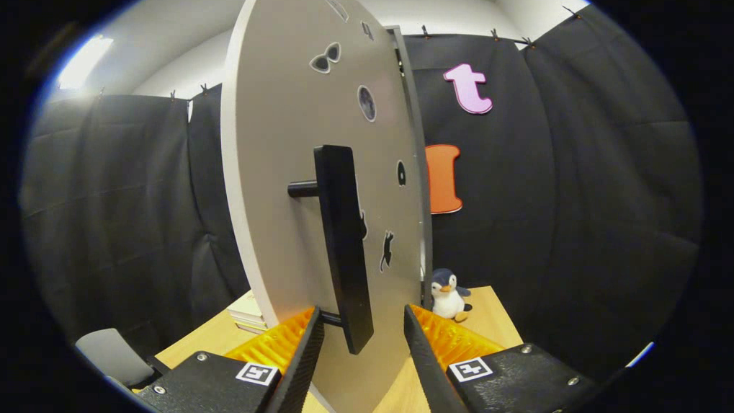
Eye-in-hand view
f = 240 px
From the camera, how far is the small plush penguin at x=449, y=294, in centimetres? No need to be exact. 71
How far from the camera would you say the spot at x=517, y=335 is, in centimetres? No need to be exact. 51
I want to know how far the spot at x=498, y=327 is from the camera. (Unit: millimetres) 578
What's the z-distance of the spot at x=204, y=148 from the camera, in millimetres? 1138
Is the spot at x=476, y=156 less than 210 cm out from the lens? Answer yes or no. yes
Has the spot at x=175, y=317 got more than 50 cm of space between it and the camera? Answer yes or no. yes
